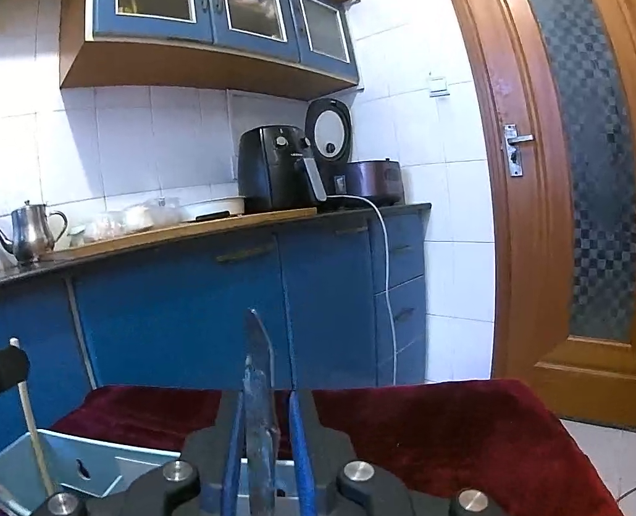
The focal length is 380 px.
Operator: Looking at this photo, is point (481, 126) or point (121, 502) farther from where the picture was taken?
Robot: The more distant is point (481, 126).
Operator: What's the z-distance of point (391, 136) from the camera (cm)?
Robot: Close to 146.7cm.
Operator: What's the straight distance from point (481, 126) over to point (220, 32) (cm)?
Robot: The distance is about 92.0cm.
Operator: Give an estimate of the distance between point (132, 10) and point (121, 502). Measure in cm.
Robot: Roughly 108.5cm.
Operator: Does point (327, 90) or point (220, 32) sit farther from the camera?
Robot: Point (327, 90), I'd say.
